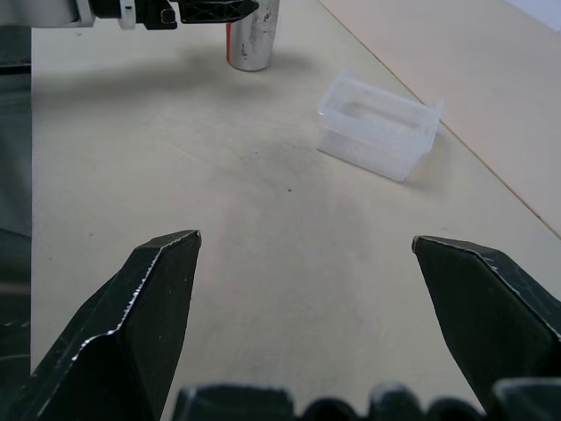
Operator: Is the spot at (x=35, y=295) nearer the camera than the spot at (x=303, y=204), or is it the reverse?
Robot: The spot at (x=35, y=295) and the spot at (x=303, y=204) differ in depth, and the closer of them is the spot at (x=35, y=295).
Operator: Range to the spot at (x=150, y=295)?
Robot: The depth of the spot at (x=150, y=295) is 2.6 in.
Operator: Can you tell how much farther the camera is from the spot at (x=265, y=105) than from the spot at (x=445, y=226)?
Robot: Along the optical axis, the spot at (x=265, y=105) is offset behind the spot at (x=445, y=226) by 2.8 in.
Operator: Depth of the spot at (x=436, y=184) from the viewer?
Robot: By my estimate, the spot at (x=436, y=184) is 12.7 in from the camera.
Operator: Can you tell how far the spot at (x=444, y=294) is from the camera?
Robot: The distance between the lens and the spot at (x=444, y=294) is 3.5 in.
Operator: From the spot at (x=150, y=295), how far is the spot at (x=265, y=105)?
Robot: Straight-line distance, the spot at (x=150, y=295) to the spot at (x=265, y=105): 12.6 in.
